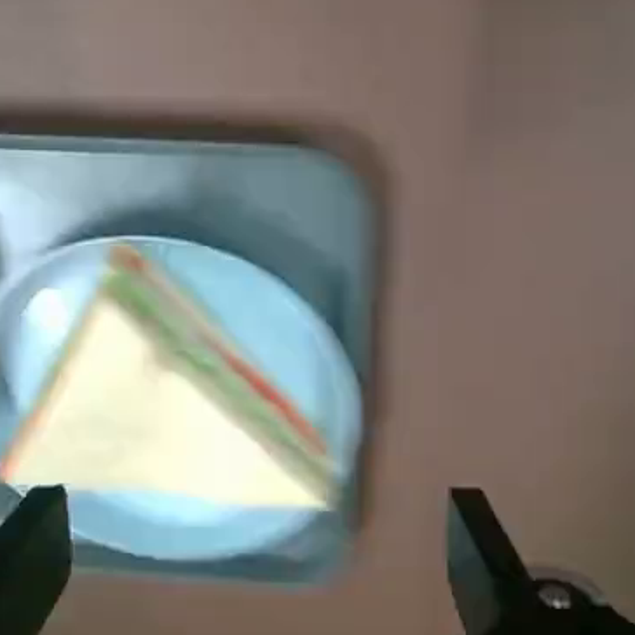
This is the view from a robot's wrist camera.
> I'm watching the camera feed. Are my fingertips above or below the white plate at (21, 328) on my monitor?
The fingertips appear below the white plate at (21, 328) in the image.
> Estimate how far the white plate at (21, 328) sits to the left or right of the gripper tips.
That's 12.4 centimeters to the left.
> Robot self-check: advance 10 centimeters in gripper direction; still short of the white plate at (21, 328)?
Yes
